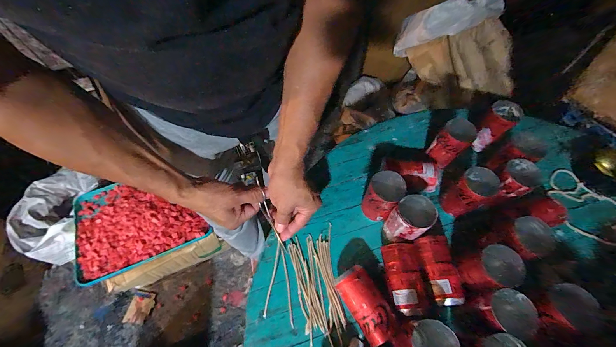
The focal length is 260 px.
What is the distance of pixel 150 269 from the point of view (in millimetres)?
894

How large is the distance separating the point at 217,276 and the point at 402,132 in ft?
3.19

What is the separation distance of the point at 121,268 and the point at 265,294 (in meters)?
0.74

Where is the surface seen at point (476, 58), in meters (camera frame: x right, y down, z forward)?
(0.669, -0.456, 1.041)

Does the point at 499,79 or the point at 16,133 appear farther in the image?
the point at 499,79

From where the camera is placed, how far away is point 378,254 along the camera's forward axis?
0.44 m

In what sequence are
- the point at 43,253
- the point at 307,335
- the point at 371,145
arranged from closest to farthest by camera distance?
the point at 307,335 → the point at 371,145 → the point at 43,253

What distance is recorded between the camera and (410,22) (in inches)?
42.77

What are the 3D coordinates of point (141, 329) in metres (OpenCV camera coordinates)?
(-0.650, 0.609, 1.029)

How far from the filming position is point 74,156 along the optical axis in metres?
0.33

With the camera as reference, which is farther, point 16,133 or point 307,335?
point 307,335

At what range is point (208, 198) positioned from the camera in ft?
1.34

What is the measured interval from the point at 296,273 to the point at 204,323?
84.5cm

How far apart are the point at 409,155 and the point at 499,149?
157 millimetres

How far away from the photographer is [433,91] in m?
1.21

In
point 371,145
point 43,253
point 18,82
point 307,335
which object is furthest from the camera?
point 43,253

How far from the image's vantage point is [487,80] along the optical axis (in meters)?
1.03

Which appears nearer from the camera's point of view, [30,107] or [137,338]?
[30,107]

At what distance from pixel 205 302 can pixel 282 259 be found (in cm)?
84.4

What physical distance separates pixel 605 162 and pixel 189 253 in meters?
1.14

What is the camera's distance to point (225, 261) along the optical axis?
1158mm

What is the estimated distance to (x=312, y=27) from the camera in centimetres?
34.7

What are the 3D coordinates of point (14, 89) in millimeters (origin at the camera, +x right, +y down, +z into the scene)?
(-309, -88, 276)
